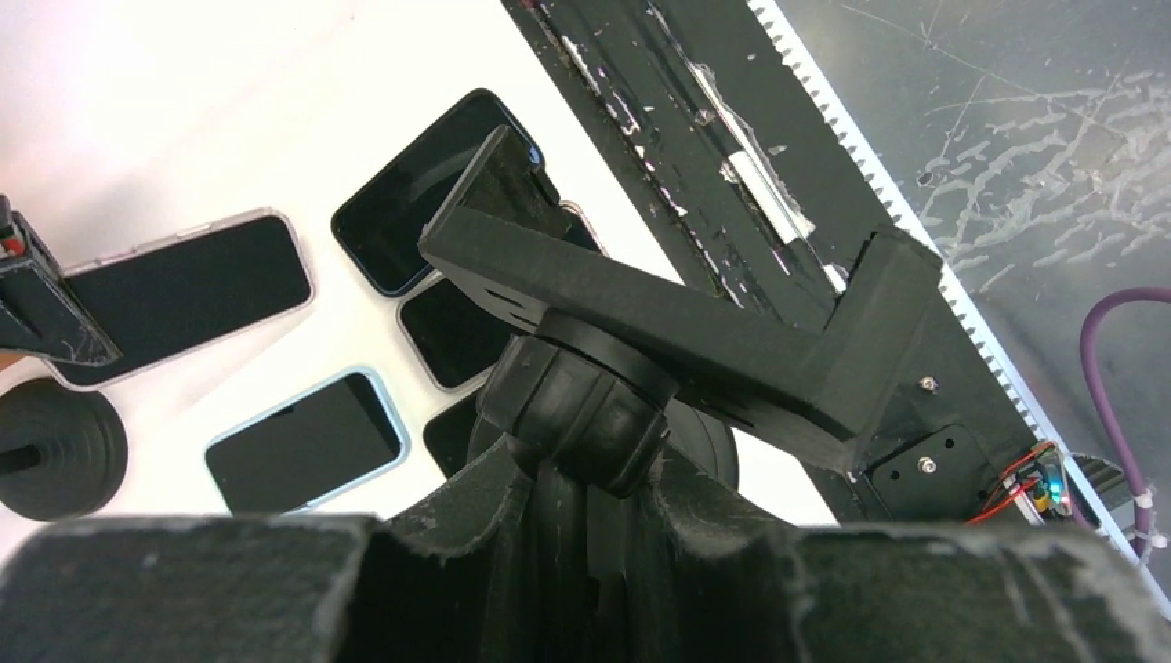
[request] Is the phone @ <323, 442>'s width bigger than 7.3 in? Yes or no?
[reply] No
